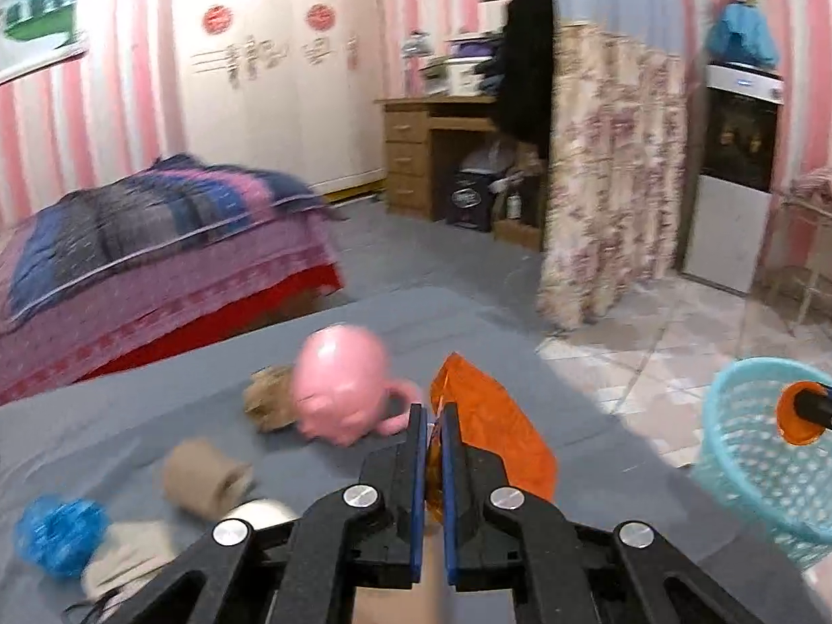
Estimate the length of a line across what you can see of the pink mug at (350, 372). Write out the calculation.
Physical size: about 8.5 cm
Edges: (339, 325), (365, 433)
Size in pixels = sqrt((365 - 339)^2 + (433 - 325)^2) = 111 px
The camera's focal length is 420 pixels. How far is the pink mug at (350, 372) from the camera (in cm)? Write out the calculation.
Distance from the camera = focal length * physical size / size in pixels = 420 * 8.5 / 111 = 32.2 cm
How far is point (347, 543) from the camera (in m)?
0.07
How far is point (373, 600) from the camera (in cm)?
19.9
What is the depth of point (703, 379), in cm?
107.0
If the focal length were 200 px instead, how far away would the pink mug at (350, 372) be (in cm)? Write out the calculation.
Distance from the camera = focal length * physical size / size in pixels = 200 * 8.5 / 111 = 15.3 cm
